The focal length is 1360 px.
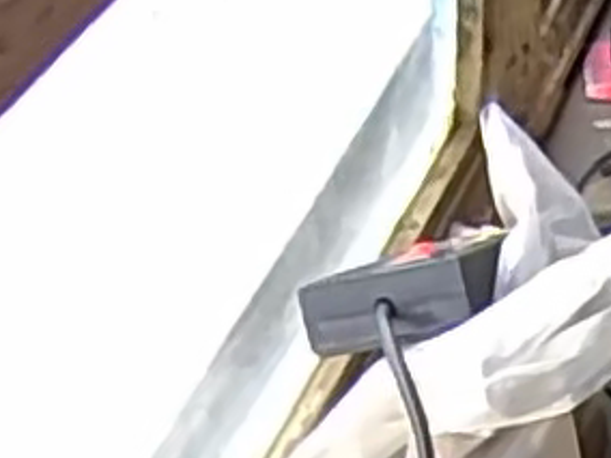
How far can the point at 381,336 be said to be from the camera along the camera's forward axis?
47.9 centimetres

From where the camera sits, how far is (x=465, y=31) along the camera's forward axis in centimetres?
60.7

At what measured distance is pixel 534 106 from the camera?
2.330 ft

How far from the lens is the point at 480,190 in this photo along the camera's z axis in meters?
0.640

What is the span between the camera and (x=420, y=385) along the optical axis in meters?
0.458

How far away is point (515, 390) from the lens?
0.430 metres
